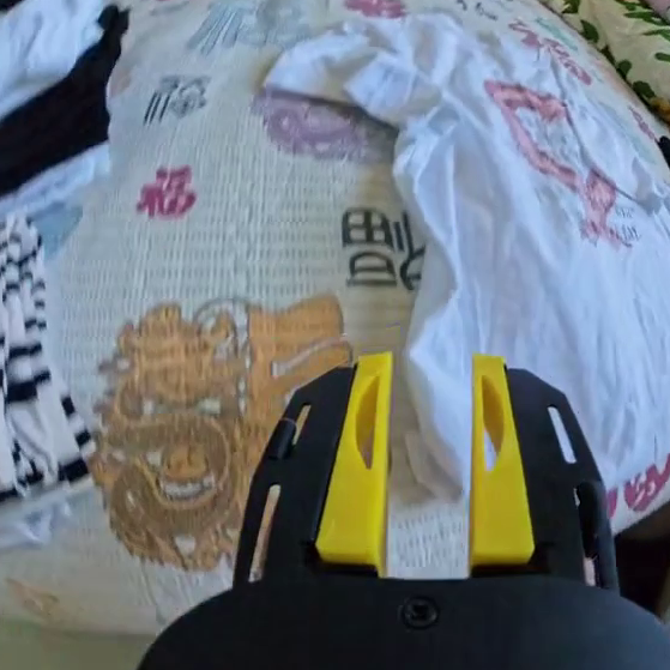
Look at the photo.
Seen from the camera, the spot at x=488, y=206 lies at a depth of 27.7 centimetres.
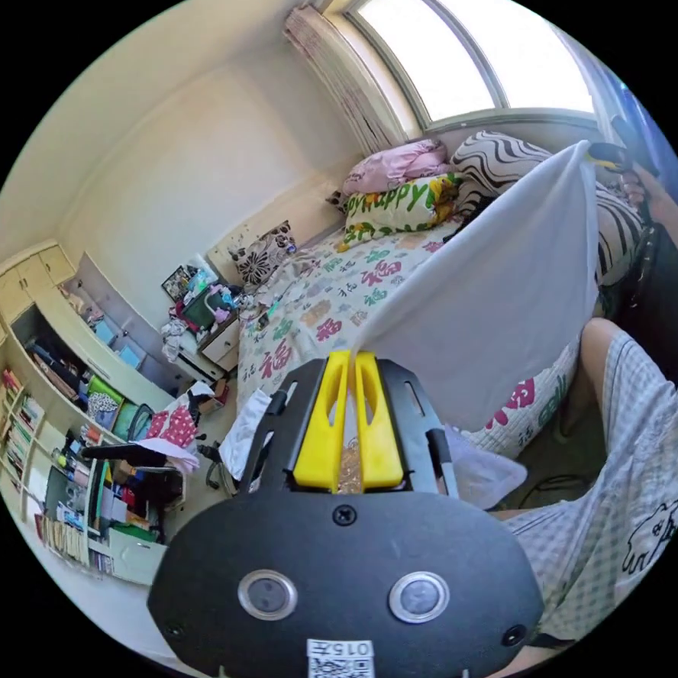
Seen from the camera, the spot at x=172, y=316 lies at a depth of 185.5 centimetres.
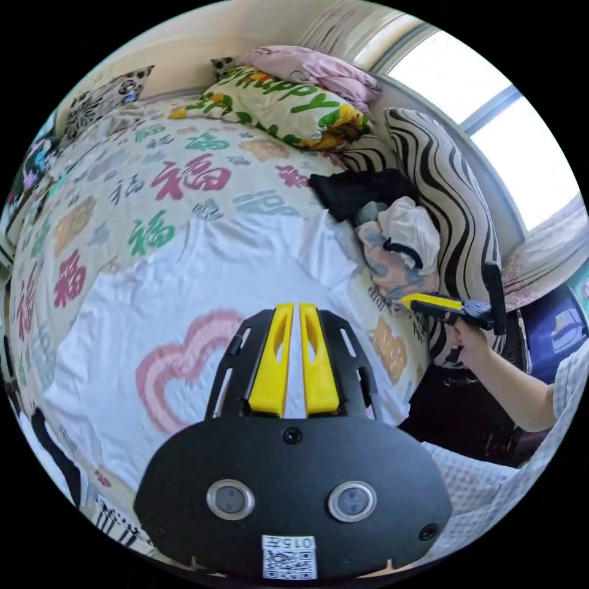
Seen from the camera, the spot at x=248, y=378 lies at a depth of 7.0 centimetres.
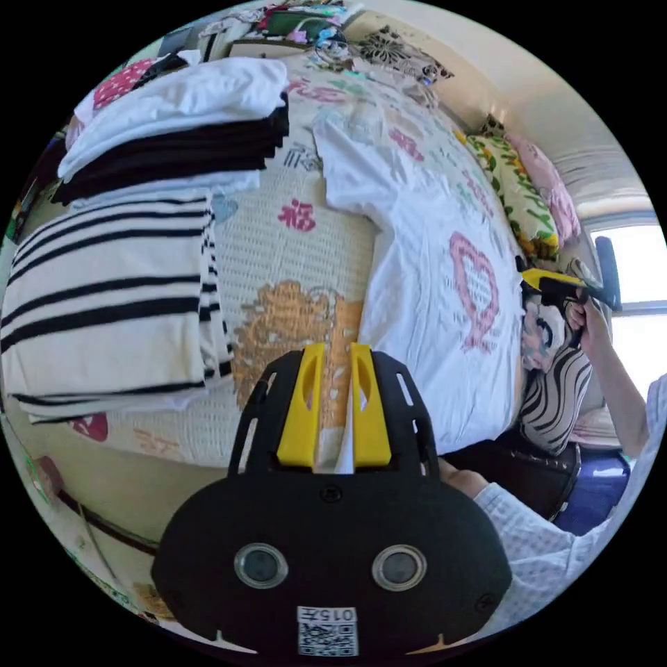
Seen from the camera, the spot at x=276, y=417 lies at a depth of 7.4 centimetres.
